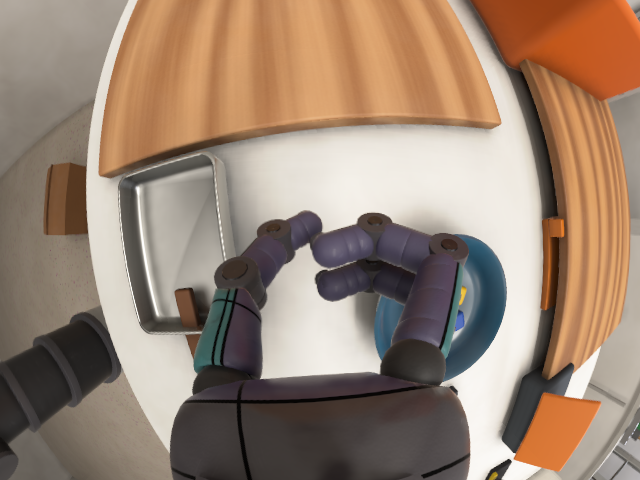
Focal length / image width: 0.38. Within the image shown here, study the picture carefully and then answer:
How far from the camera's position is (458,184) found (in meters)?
0.17

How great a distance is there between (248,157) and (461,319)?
198mm

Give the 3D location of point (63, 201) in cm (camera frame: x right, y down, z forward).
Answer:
(-117.8, -17.7, 65.9)

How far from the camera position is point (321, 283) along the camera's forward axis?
75 mm

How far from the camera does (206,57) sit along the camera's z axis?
0.451 ft

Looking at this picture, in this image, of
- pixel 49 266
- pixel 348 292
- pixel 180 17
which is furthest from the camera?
pixel 49 266

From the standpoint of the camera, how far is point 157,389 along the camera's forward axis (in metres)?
0.17

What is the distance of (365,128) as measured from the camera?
166 mm

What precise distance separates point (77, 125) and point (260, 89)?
5.332 ft

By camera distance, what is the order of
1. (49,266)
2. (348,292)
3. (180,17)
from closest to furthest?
1. (348,292)
2. (180,17)
3. (49,266)

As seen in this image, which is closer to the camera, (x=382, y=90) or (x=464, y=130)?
(x=382, y=90)

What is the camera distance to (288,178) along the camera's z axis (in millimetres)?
165

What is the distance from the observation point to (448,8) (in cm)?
14.5

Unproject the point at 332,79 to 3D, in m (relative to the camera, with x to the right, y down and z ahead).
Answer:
(0.009, -0.112, 0.145)

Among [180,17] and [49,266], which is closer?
[180,17]

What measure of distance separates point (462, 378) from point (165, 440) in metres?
0.33

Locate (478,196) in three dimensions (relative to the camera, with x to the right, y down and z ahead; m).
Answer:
(0.134, -0.037, 0.174)

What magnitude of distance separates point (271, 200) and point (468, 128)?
178mm

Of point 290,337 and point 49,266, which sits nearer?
point 290,337

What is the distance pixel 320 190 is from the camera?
0.546 ft

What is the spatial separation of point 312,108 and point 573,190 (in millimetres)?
264

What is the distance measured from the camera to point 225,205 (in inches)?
5.94

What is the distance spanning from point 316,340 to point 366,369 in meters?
0.05
